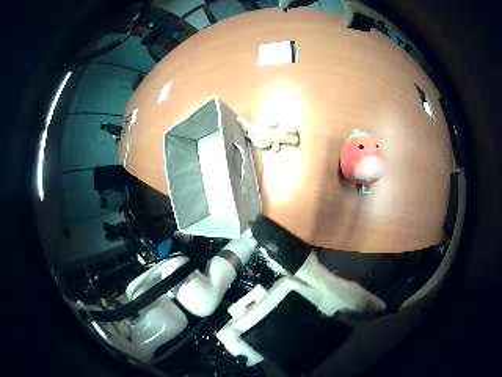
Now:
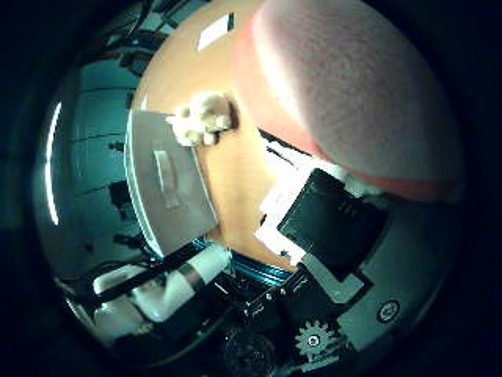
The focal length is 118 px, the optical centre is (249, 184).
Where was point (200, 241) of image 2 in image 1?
hidden
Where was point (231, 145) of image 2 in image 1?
[291, 155]
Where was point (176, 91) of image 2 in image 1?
[230, 92]
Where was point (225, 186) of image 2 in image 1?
[278, 183]
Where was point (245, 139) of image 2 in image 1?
[303, 154]
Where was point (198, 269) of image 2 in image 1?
[238, 254]
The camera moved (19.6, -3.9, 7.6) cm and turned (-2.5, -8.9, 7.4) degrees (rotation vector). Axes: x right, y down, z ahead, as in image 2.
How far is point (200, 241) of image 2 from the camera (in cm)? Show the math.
In image 1: hidden, so can't triangulate
Depth ~ 47.6 cm
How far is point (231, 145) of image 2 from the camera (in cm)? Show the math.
In image 1: (291, 155)
Lens distortion: small
With the camera's turn undone = (291, 155) rotated by (2.5, 8.9, -7.4) degrees = (309, 140)
Disparity in x = 309 - 231 = 78 px
Pixels from centre = 309 - 249 = 60 px
Depth = (focal length * move right - pixels from centre * move ahead) / disparity = (118 * 19.6 - 60 * 7.6) / 78 = (2312.8 - 456) / 78 = 1856.8 / 78 = 23.8 cm
